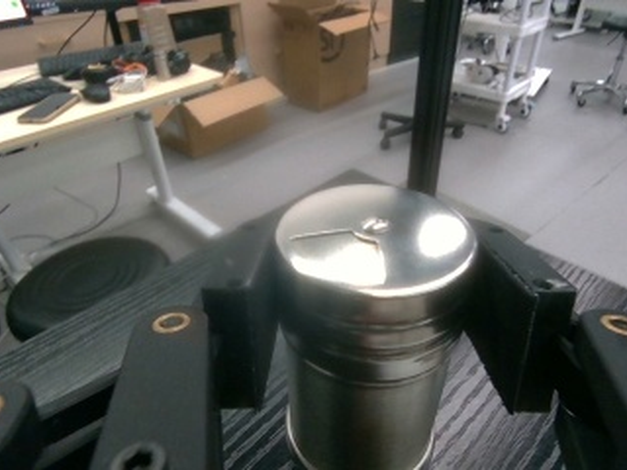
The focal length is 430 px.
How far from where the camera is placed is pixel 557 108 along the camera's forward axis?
2606mm

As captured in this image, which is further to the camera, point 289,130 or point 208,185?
point 289,130

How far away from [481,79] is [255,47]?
133.4 cm

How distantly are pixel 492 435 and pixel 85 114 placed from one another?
1098 mm

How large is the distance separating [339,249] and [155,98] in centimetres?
120.2

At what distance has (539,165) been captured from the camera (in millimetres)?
2049

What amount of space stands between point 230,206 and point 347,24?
1322 millimetres

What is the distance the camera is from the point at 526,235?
162.8 centimetres

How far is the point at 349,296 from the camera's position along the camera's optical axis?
64mm

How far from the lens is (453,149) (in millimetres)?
2212

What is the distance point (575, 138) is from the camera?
2279 mm

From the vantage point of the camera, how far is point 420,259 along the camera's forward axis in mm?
69

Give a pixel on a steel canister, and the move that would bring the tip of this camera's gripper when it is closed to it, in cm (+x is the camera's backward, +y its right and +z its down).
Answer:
[377, 324], offset (4.7, -0.3, 0.6)

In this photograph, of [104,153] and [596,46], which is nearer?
[104,153]

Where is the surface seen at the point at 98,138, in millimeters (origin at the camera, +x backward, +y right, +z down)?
(-1514, -753, -341)

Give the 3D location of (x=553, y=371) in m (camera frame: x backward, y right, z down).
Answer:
(-0.071, 0.041, 0.023)

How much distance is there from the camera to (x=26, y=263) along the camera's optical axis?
1474 mm
